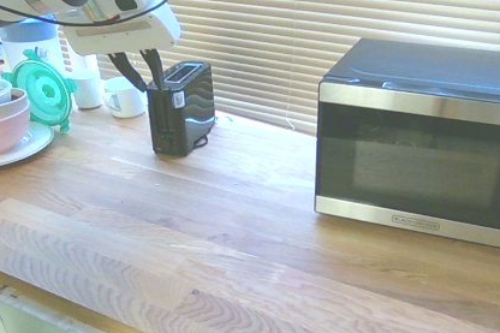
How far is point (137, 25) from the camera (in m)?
0.763
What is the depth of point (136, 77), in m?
0.860
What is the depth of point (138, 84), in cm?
87.4
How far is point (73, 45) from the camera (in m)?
0.811
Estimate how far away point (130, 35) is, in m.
0.779
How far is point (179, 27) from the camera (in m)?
0.780
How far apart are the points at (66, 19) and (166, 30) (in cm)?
16.7
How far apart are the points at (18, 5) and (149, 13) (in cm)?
18.0
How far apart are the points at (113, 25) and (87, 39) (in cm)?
6.1
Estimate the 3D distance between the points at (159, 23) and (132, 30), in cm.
5.3
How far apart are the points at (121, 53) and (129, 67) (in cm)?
3.0
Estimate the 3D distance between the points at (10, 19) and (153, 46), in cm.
21.6
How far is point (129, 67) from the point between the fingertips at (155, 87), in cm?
6.1
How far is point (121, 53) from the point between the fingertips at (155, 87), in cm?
8.9
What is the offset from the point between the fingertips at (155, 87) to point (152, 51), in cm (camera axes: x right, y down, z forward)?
1.7, -4.5, -7.9
